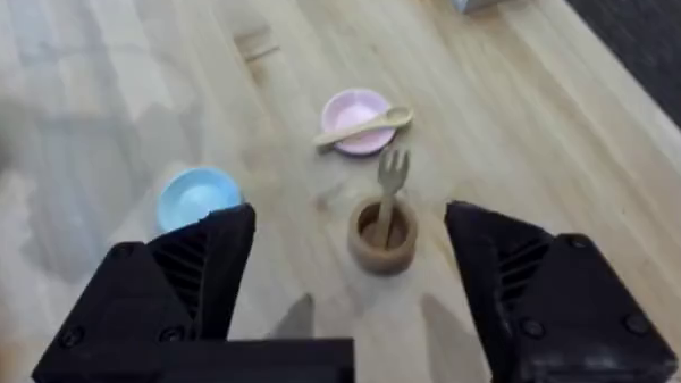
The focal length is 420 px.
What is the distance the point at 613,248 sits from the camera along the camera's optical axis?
0.404m

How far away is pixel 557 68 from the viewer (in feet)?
1.580

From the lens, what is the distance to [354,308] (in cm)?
38.0

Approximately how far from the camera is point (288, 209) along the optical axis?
414mm

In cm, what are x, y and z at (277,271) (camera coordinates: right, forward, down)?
(-5.9, 39.2, 7.4)

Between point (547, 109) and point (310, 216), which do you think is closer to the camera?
point (310, 216)

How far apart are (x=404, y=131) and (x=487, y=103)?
102 millimetres

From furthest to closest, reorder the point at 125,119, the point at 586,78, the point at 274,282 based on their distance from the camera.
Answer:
the point at 586,78 → the point at 125,119 → the point at 274,282

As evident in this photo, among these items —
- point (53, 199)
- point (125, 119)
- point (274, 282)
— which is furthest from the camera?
point (125, 119)

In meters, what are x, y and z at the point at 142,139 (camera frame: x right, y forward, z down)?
(-0.208, 0.439, -0.055)

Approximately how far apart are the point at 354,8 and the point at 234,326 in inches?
15.33

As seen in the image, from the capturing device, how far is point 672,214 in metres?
0.418

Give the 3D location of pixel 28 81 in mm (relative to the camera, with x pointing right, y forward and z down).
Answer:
(-344, 462, -122)

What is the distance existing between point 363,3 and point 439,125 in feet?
0.625

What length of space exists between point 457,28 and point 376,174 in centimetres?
22.2

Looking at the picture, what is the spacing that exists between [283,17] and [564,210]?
386 millimetres

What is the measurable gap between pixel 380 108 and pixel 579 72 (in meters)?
0.244

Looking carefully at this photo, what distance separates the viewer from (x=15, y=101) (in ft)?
1.486

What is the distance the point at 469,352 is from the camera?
0.369 meters

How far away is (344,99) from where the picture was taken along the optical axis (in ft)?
1.477

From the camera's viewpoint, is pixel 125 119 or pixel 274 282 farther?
pixel 125 119

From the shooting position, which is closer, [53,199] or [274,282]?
[274,282]

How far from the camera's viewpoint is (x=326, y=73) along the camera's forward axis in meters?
0.473
